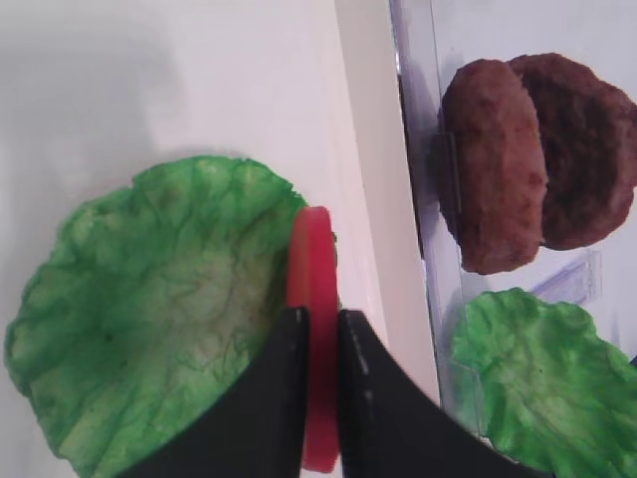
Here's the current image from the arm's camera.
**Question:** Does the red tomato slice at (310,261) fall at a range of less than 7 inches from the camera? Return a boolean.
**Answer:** true

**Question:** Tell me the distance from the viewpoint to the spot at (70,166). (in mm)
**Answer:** approximately 159 millimeters

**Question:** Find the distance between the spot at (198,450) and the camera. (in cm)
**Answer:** approximately 6.3 centimeters

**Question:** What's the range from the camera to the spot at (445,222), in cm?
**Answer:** approximately 25.3 centimeters

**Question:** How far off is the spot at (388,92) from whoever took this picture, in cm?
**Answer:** approximately 20.8 centimeters

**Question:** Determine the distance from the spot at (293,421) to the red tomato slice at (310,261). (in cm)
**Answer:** approximately 4.8 centimeters

